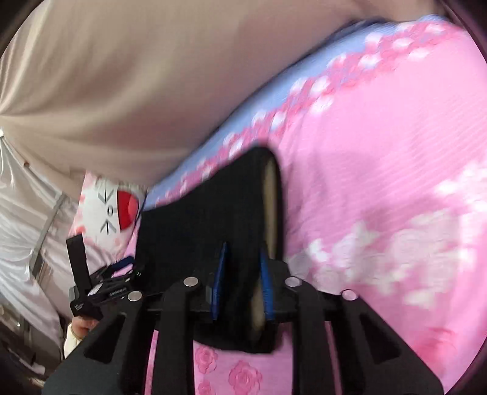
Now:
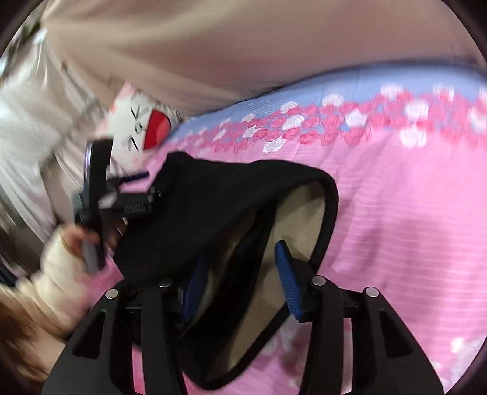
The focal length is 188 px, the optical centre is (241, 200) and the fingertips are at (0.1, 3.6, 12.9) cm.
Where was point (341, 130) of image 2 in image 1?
[271, 131]
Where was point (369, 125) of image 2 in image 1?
[288, 116]
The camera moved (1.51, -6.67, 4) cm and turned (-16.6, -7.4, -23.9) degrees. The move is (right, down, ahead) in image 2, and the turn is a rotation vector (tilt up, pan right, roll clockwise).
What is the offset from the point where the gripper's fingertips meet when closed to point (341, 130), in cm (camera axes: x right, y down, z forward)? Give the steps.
Match in image 1: (271, 131)
Lens distortion: too large to triangulate
Depth ≈ 21.6 cm
Right of the camera ≈ 13.5 cm
Down from the camera ≈ -9.5 cm
Offset = (right, down, depth) - fingertips = (13.5, -9.5, 21.6) - (0.1, 3.6, 12.9) = (13.4, -13.1, 8.7) cm
Would the fingertips close on that exact spot? no
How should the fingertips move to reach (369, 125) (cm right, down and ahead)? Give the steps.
Match in image 1: (288, 116)
Lens distortion: too large to triangulate
Depth ≈ 18.7 cm
Right of the camera ≈ 16.7 cm
Down from the camera ≈ -9.9 cm
Offset = (right, down, depth) - fingertips = (16.7, -9.9, 18.7) - (0.1, 3.6, 12.9) = (16.6, -13.5, 5.8) cm
Would the fingertips close on that exact spot? no
